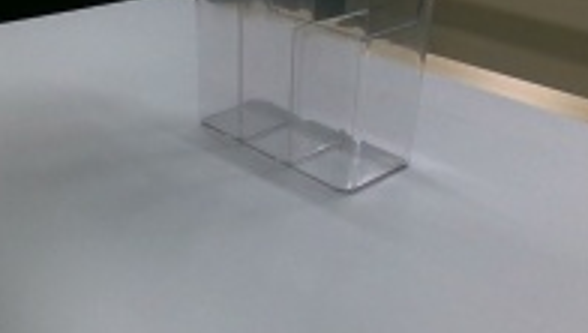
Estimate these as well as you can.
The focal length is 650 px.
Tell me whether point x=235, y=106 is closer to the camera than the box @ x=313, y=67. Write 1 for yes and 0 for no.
0

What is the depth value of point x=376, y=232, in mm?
314 millimeters

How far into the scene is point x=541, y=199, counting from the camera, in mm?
347 millimeters

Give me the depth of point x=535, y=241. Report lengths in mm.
313 millimeters

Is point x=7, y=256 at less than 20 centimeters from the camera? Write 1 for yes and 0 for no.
0

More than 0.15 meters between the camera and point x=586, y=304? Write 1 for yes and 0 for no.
1

